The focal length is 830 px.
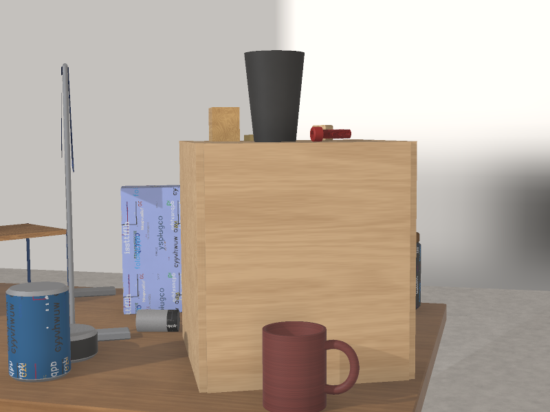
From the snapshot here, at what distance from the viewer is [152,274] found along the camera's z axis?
1.353 metres

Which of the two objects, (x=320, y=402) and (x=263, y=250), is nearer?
(x=320, y=402)

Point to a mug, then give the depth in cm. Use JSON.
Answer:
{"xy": [300, 367], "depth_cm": 86.3}

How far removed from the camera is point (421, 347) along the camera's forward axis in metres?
1.138

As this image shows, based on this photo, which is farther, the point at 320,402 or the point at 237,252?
the point at 237,252

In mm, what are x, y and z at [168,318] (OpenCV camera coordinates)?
(-158, 166, 1219)

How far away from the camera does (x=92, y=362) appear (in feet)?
3.512

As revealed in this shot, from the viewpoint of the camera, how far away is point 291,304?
953 mm

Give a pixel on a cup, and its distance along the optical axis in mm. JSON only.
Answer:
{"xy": [274, 93], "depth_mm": 1004}

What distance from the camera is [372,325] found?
973 millimetres

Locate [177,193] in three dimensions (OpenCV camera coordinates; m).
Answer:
(-0.160, -0.021, 1.348)

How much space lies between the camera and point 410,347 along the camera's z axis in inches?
38.89

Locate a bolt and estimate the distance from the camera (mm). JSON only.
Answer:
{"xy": [322, 134], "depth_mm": 1015}

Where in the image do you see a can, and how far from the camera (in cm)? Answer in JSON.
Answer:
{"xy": [38, 331], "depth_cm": 98.1}

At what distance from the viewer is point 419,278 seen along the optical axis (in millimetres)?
1364

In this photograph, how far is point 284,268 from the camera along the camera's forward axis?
3.108ft

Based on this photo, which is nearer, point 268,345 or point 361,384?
point 268,345

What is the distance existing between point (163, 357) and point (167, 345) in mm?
64

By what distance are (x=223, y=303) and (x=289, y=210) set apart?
0.129m

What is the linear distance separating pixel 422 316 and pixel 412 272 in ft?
1.205

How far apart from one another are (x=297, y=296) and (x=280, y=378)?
0.116 meters
